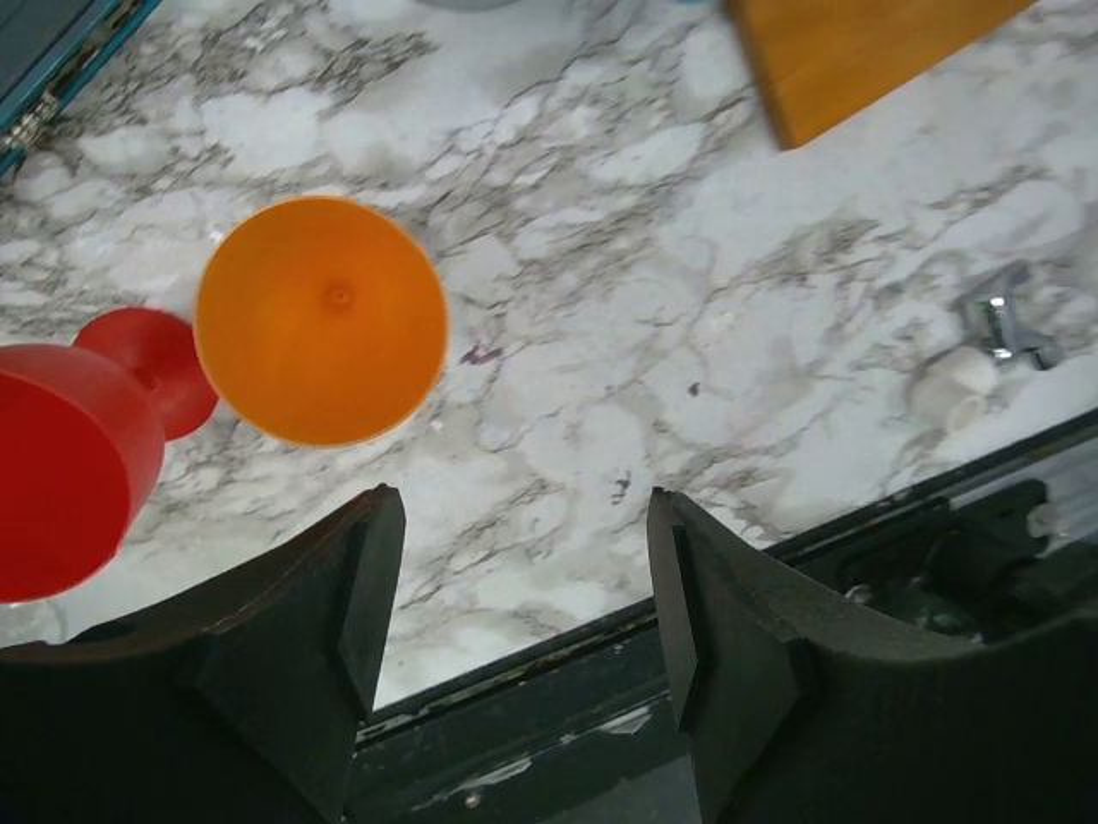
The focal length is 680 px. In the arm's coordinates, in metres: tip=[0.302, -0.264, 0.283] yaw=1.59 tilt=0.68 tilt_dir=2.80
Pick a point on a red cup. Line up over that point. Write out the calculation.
Red cup: at (93, 407)
Going straight down, the gripper lands at: (419, 348)
Error right in the picture ≈ -0.119 m
Error up in the picture ≈ 0.007 m, ignoring height (the point only appears below the landing spot because of the viewpoint)
Picture right, in the arm's axes = (cos(yaw), sin(yaw)) = (cos(1.59), sin(1.59)) = (-0.019, 1.000)
Picture up, in the arm's axes = (-sin(yaw), cos(yaw)) = (-1.000, -0.019)
Move = error right * picture right + error up * picture up = -0.119 * (-0.019, 1.000) + 0.007 * (-1.000, -0.019) = (-0.005, -0.119) m
Target = tip + move = (0.302, -0.264) + (-0.005, -0.119) = (0.297, -0.383) m
Distance to move = sqrt((-0.005)^2 + (-0.119)^2) = 0.119 m
Lined up before the move (within 0.02 m)? 0.119 >= 0.02, so no
